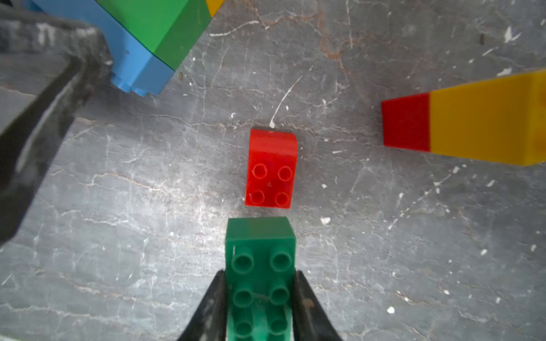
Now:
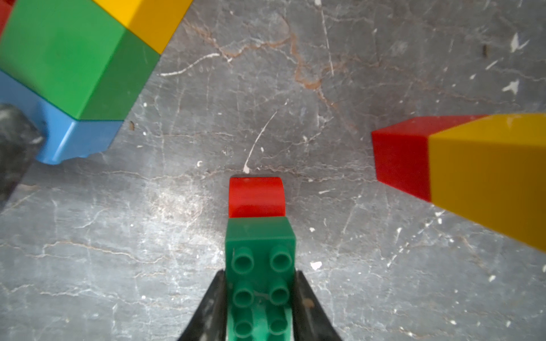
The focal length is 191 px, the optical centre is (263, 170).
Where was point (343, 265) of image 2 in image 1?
[349, 223]
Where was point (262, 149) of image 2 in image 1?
[287, 108]
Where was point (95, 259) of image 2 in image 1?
[135, 192]
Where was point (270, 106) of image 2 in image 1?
[297, 70]
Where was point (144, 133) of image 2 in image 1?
[190, 83]
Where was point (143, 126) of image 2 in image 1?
[190, 78]
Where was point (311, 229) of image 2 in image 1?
[323, 186]
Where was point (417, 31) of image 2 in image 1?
[424, 17]
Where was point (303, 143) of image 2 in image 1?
[322, 106]
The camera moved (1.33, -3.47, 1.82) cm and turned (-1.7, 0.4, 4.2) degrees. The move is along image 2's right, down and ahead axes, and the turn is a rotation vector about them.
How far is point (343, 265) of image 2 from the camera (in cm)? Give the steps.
In image 1: (349, 223)
Lens distortion: small, but non-square pixels can throw off triangulation
Depth ≈ 14.1 cm
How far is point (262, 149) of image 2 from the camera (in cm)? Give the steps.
In image 1: (287, 108)
Lens distortion: small
Without the rotation = (287, 108) rotated by (1.7, -0.4, -4.2) degrees = (281, 100)
Disparity in y = 100 - 149 = -49 px
Pixels from centre = 100 - 170 = -70 px
Depth = (focal length × move down - pixels from centre × move ahead) / disparity = (191 × (-3.47) - (-70) × 1.82) / (-49) = (-662.77 - (-127.4)) / (-49) = -535.37 / (-49) = 10.9 cm
